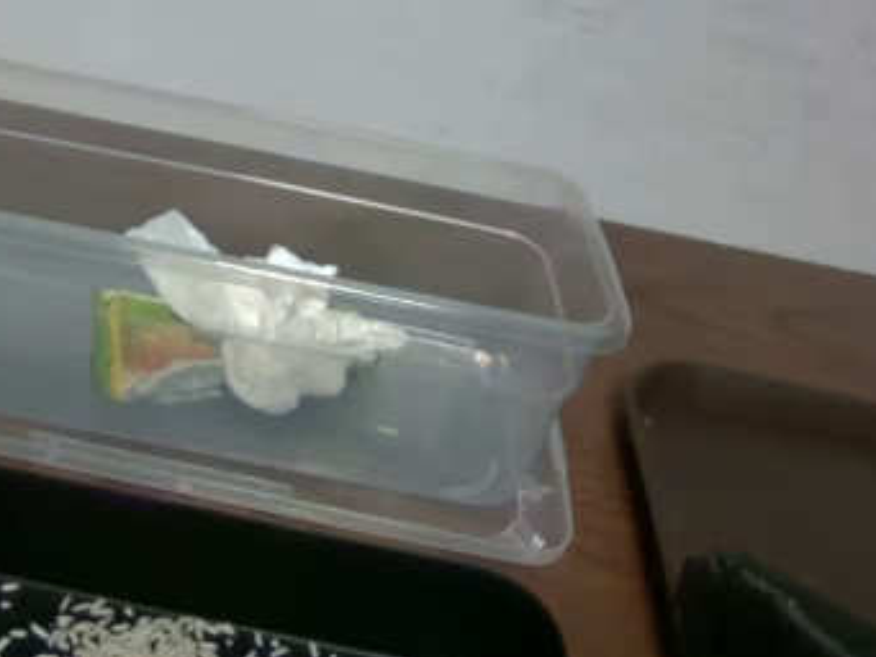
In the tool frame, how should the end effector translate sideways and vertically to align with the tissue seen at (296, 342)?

9 mm to the left; 75 mm down.

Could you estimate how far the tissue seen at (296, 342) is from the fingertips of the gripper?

206 mm.

